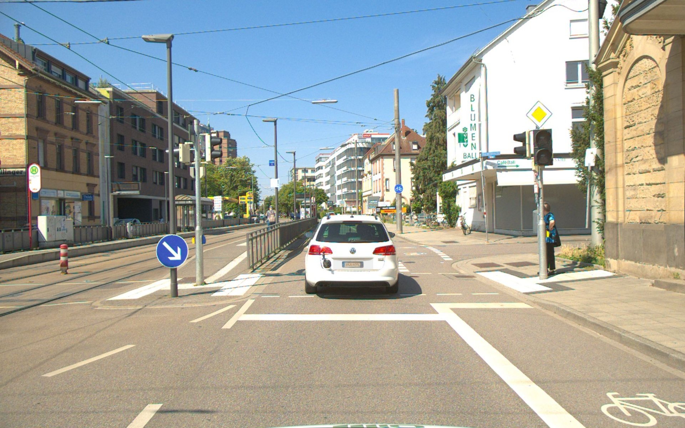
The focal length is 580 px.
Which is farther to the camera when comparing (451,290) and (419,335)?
(451,290)

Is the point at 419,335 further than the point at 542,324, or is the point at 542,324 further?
the point at 542,324

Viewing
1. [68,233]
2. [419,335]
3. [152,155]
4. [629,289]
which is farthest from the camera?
[152,155]

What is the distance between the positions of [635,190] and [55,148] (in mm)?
47392

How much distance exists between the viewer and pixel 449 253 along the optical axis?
19167mm

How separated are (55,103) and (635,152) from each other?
48.1 meters

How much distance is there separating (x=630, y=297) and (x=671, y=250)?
6.98 ft

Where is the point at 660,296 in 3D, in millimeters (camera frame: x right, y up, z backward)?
(4797, -1262, -8857)

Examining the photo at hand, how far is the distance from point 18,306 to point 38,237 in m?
16.7

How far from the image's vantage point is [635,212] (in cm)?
1177

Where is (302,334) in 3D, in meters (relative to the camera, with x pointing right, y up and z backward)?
(-0.58, -1.51, -7.33)

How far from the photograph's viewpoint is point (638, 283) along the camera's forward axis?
34.3ft

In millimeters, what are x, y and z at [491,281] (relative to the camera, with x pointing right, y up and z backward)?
(3100, -1458, -12460)

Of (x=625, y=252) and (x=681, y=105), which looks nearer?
(x=681, y=105)

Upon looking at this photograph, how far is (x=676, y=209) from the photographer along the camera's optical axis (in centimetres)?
1042

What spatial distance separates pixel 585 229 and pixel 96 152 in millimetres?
51668

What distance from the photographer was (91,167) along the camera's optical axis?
55.6 m

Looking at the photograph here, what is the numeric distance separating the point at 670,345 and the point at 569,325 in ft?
5.41

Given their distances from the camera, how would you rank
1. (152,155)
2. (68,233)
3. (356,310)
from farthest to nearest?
(152,155) > (68,233) > (356,310)

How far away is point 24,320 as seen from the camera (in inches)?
356

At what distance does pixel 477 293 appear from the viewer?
10.7 m

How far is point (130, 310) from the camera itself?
9.34 meters

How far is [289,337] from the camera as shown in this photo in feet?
23.2
